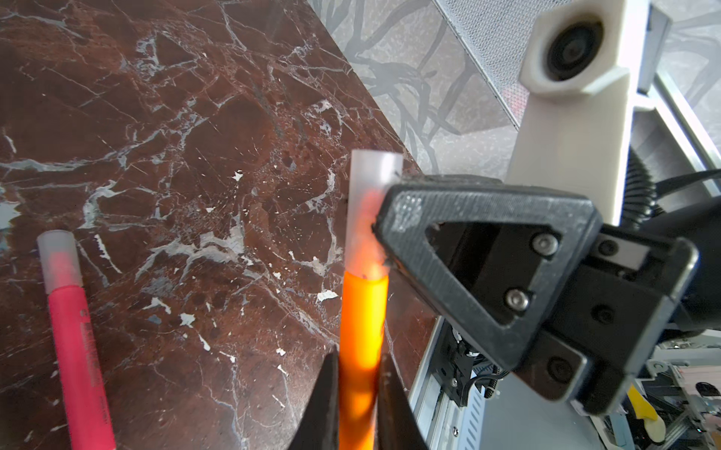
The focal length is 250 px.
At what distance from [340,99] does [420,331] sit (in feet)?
1.34

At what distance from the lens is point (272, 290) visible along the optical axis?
0.25 meters

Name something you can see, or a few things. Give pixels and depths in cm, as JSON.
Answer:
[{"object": "frosted tubular cap", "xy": [371, 219], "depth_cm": 7.3}, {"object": "smooth orange pen", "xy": [361, 344], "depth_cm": 7.7}]

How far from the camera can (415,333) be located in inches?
13.91

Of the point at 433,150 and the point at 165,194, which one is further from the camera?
the point at 433,150

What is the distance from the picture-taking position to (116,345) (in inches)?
6.60

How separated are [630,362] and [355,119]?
48.0 cm

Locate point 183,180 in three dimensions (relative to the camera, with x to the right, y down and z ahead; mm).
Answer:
(-165, -38, 237)

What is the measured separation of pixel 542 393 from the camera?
0.09 m

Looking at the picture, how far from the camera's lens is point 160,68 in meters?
0.27

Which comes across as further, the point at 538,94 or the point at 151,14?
the point at 151,14

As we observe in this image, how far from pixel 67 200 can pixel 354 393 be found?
0.24 m

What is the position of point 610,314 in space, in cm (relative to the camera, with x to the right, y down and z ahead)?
(8.9, 3.0, 8.9)

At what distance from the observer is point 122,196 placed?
0.663ft

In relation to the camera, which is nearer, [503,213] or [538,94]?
[503,213]

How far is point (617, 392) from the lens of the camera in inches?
3.35

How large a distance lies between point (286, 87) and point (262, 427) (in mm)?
402

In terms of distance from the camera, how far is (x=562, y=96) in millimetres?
109
